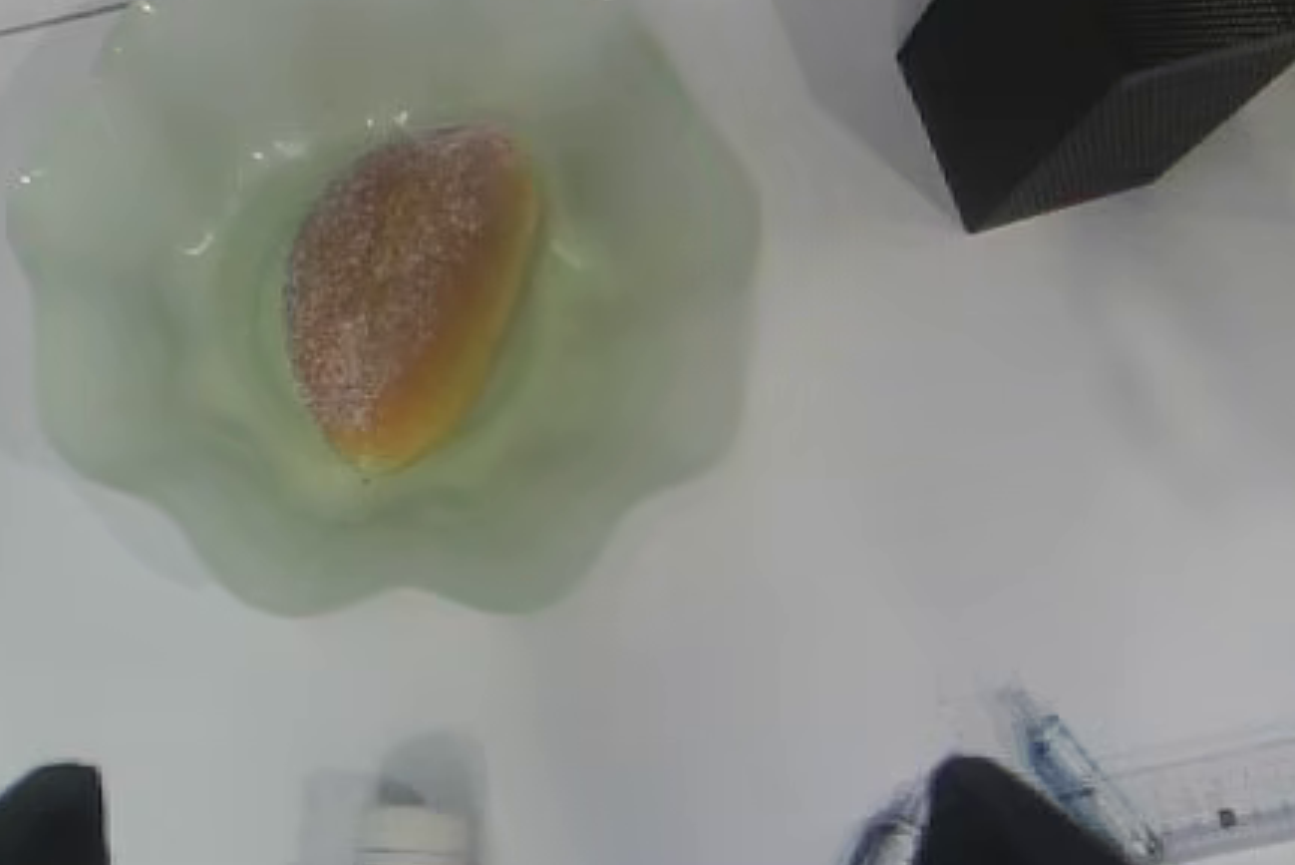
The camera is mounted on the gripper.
how wide the bread at (405, 327) is?
A. 19.7 in B. 2.7 in C. 10.1 in D. 5.2 in
Answer:
B
I need the actual distance from the bread at (405, 327) to the plate at (130, 258), not the on-screen one.
A. 0.4 in B. 1.8 in C. 0.8 in D. 3.9 in
Answer:
D
How long is the bread at (405, 327) please?
A. 1.9 in B. 4.1 in C. 6.1 in D. 2.8 in
Answer:
B
